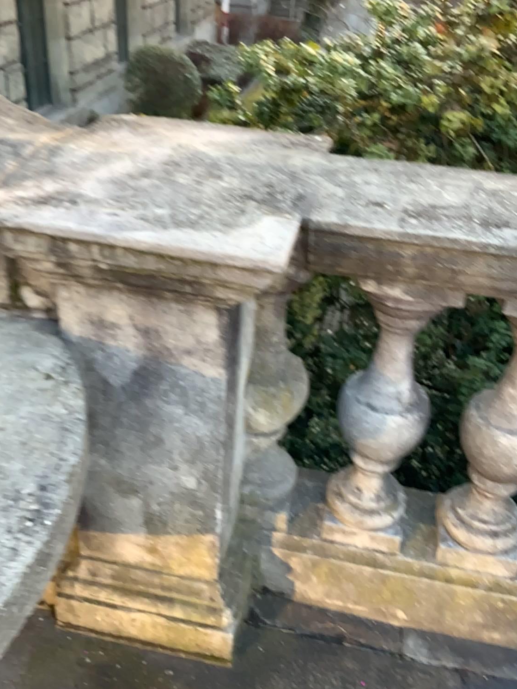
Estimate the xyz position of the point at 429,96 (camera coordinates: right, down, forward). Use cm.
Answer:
(47, -68, 202)

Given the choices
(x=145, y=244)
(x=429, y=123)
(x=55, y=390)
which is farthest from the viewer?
(x=429, y=123)

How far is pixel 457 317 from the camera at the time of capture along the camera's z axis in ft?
8.49

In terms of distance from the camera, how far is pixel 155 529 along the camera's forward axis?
1.61 meters

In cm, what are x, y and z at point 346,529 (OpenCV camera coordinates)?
(21, 44, 178)

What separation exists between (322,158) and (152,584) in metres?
1.01

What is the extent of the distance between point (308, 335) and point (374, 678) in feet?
3.45

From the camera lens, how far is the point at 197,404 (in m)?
1.42

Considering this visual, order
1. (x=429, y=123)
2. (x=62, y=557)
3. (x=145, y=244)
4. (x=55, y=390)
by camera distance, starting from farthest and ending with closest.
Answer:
(x=429, y=123) > (x=62, y=557) > (x=55, y=390) > (x=145, y=244)

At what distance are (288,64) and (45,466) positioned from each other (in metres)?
1.72

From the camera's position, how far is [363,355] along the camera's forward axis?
2447 millimetres

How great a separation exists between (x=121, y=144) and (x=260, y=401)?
604 mm

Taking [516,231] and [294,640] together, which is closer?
[516,231]

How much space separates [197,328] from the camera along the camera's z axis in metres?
1.33

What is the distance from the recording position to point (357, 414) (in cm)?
165

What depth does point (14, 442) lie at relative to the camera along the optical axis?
3.63ft

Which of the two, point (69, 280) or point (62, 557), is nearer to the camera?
point (69, 280)

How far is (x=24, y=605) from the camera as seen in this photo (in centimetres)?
92

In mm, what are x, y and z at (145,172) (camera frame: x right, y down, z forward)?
(-207, -316, 1347)

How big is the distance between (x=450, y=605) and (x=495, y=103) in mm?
1302

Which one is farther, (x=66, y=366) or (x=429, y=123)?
(x=429, y=123)

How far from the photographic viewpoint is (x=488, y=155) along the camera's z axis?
85.9 inches

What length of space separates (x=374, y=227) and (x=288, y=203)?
0.15m
